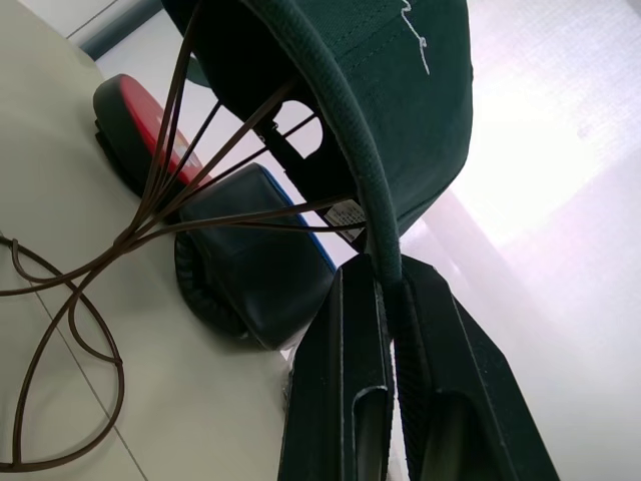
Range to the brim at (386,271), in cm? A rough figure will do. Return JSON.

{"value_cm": 8}

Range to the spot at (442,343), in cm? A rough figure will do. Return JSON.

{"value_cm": 6}

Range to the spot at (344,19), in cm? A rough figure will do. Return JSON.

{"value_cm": 11}

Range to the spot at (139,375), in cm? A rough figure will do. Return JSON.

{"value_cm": 28}

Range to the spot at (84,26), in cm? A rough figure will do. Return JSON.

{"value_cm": 71}

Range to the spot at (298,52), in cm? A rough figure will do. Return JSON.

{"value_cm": 7}

